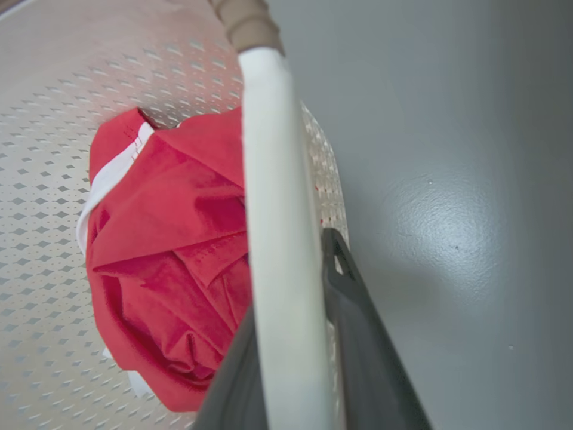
Estimate how far from the lens point (425, 43) is. Give it in cm.
19.0

Which one is deeper in the image, point (23, 283) or point (453, 209)?
point (23, 283)

what is distance of point (151, 366) to the camera
Give it in cm.
16.3

depth of point (537, 120)
Give it in cm.
16.6

Tell me how far into the scene point (547, 245) sits, measured from the camera. Give it in cm.
16.3

Find the depth of point (179, 163). Give it in cm.
15.9

